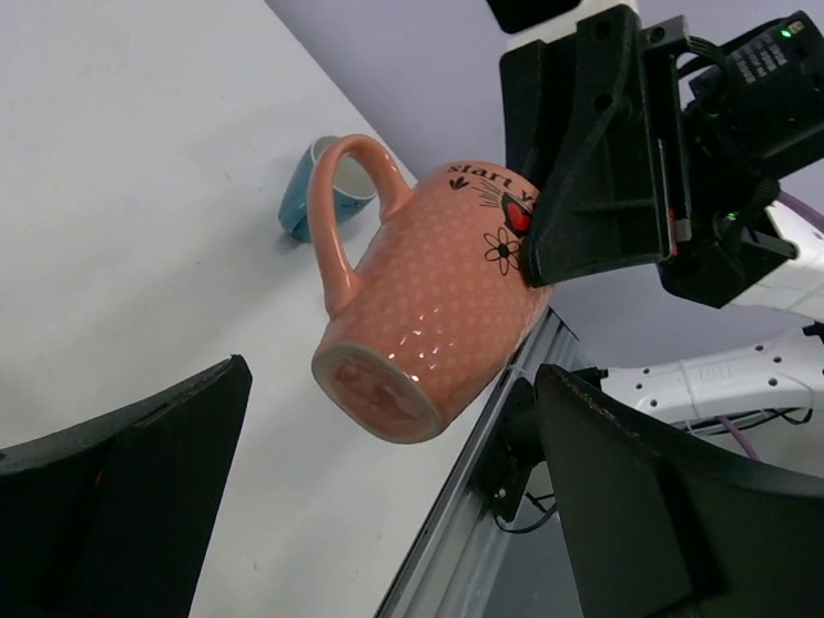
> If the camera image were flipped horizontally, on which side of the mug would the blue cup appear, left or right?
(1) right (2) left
(1) right
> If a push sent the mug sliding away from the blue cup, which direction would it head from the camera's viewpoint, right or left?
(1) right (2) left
(1) right
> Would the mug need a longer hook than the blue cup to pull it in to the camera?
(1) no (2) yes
(1) no
